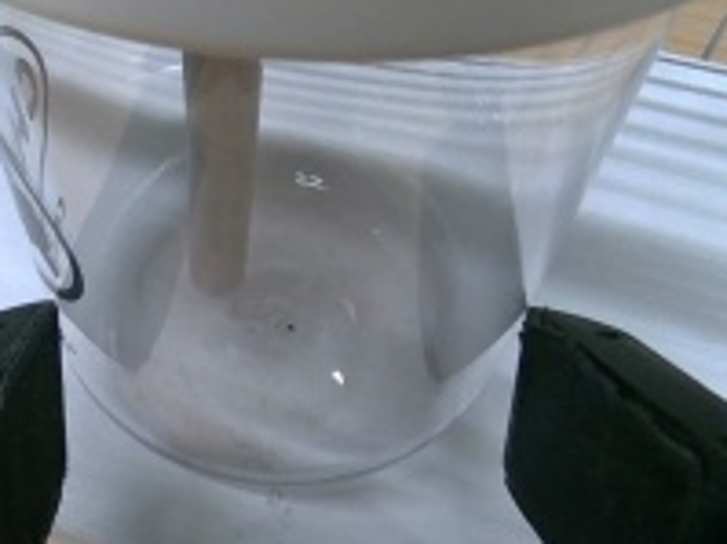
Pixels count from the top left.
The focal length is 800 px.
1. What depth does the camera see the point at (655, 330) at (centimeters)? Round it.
Around 15 cm.
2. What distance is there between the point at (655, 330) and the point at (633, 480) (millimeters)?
About 75 mm.
